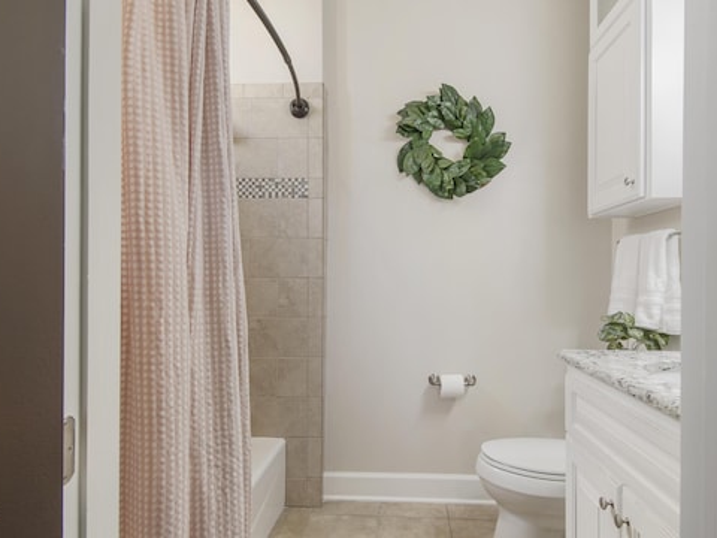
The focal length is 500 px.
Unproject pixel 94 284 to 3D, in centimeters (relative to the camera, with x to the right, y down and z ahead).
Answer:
(-28, 2, 55)

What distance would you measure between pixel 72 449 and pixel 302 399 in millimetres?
1930

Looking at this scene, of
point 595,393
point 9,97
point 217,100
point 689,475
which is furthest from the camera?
point 595,393

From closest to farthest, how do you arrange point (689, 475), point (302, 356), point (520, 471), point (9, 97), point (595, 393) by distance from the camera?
point (9, 97), point (689, 475), point (595, 393), point (520, 471), point (302, 356)

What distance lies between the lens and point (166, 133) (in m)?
0.83

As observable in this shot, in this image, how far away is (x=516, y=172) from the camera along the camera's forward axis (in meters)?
2.43

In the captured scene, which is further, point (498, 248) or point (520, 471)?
point (498, 248)

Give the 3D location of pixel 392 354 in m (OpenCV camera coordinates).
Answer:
(0.17, 0.43, 2.48)

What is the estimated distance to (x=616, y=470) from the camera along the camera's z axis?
112 cm

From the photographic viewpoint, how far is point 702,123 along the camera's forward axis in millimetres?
569

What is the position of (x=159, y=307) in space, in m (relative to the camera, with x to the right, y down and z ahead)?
(-0.31, 0.06, 0.79)

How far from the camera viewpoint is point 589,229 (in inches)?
94.4

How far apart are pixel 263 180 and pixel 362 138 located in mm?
533

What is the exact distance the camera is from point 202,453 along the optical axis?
0.90 m

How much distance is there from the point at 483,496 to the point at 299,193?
1723mm

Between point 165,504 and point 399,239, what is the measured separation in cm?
184

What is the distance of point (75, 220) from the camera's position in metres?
0.52

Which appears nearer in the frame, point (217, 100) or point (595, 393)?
point (217, 100)

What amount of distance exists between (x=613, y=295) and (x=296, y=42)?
183 cm

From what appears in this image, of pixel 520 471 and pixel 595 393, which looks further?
pixel 520 471

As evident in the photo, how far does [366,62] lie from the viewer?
249 centimetres

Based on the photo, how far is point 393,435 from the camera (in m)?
2.47

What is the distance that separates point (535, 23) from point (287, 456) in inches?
95.9
